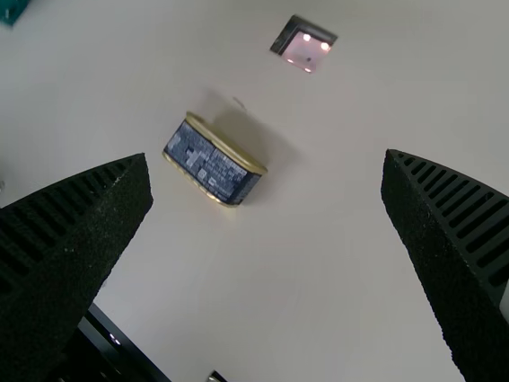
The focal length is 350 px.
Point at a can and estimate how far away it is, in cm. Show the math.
Location: (200, 152)
Edge pixels: (175, 132), (249, 191)
Span in pixels = √((249 - 175)² + (191 - 132)²) = 95 px
Physical span ≈ 9.5 cm
Depth = focal length · physical span / span in pixels = 350 · 9.5 / 95 = 35.0 cm
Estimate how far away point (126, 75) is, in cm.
45.1
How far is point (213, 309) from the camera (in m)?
0.371
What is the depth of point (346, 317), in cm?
34.0
